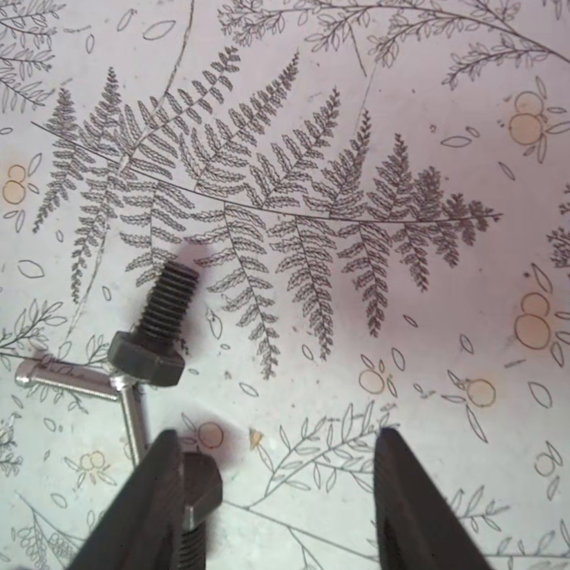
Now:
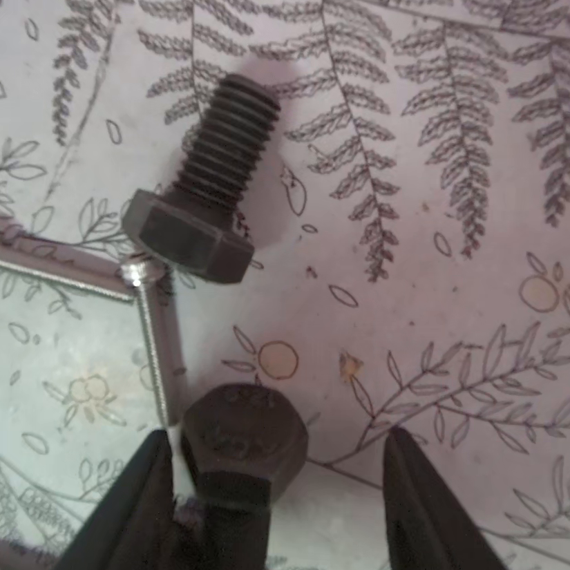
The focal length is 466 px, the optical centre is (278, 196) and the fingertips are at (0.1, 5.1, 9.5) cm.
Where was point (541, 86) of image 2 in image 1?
[357, 250]
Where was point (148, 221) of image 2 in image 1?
[117, 353]
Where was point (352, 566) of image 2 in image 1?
out of view
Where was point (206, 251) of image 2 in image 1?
[150, 369]
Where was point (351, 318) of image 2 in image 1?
[254, 404]
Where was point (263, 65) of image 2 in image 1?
[192, 248]
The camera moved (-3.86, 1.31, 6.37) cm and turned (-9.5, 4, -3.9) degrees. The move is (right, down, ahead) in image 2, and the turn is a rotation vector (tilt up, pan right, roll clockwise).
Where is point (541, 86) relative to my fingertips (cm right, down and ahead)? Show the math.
In image 1: (357, 250)
Lens distortion: small
Without the rotation = (357, 250) rotated by (9.5, -4, 3.9) degrees = (322, 176)
Shift in x = 322 - 541 = -219 px
Pixels from centre = 322 - 278 = 44 px
Depth = (focal length * move right - pixels from centre * move ahead) / shift = (466 * (-3.86) - 44 * 6.37) / (-219) = (-1798.76 - 280.28) / (-219) = -2079.04 / (-219) = 9.5 cm
Right of the camera = (x - centre x) * depth / focal length = (541 - 278) * 9.5 / 466 = 5.4 cm
Down from the camera = (y - centre y) * depth / focal length = (86 - 196) * 9.5 / 466 = -2.2 cm
From the fingertips = (right, down, depth) - fingertips = (5.4, -2.2, 9.5) - (0.1, 5.1, 9.5) = (5.3, -7.3, 0.0) cm
Between the fingers? no
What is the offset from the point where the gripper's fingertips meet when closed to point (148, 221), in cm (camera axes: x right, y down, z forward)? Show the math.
In image 1: (117, 353)
Lens distortion: small
Without the rotation = (117, 353) rotated by (9.5, -4, 3.9) degrees = (79, 262)
Shift in x = 79 - 148 = -69 px
Pixels from centre = 79 - 278 = -199 px
Depth = (focal length * move right - pixels from centre * move ahead) / shift = (466 * (-3.86) - (-199) * 6.37) / (-69) = (-1798.76 - (-1267.63)) / (-69) = -531.13 / (-69) = 7.7 cm
Right of the camera = (x - centre x) * depth / focal length = (148 - 278) * 7.7 / 466 = -2.1 cm
Down from the camera = (y - centre y) * depth / focal length = (221 - 196) * 7.7 / 466 = 0.4 cm
From the fingertips = (right, down, depth) - fingertips = (-2.1, 0.4, 7.7) - (0.1, 5.1, 9.5) = (-2.2, -4.7, -1.8) cm
Between the fingers? no
